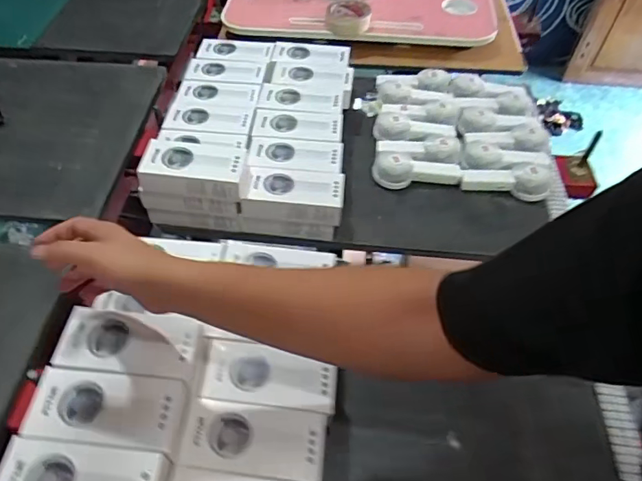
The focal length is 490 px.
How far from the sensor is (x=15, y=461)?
1.391ft

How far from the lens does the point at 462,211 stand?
2.620ft

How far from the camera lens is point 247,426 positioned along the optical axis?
0.498 metres

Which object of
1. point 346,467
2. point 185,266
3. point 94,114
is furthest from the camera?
point 94,114

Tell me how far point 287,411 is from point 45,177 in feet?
1.972

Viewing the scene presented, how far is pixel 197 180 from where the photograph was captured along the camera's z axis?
25.94 inches

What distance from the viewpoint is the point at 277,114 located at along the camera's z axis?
0.805 meters

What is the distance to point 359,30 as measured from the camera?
102.6cm

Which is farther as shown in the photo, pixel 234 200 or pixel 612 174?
pixel 612 174

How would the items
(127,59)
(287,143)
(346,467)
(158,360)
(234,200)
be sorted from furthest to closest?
(127,59) → (287,143) → (234,200) → (346,467) → (158,360)

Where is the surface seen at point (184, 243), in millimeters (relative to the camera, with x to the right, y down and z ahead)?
(-181, 4, 636)

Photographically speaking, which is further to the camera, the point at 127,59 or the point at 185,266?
the point at 127,59

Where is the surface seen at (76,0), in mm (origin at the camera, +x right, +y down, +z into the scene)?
(-596, -583, 1147)

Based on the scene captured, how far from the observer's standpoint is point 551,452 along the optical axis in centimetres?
57.2

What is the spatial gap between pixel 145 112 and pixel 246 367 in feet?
2.002

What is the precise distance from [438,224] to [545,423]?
1.020 feet

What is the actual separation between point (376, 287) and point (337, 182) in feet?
1.035

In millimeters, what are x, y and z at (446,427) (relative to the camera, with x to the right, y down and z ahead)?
(145, 219, 590)

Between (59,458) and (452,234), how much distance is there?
0.586 m

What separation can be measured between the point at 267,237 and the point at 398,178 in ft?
0.773

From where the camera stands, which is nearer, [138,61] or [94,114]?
[94,114]

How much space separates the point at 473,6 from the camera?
44.17 inches

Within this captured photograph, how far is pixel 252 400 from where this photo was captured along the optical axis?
516mm
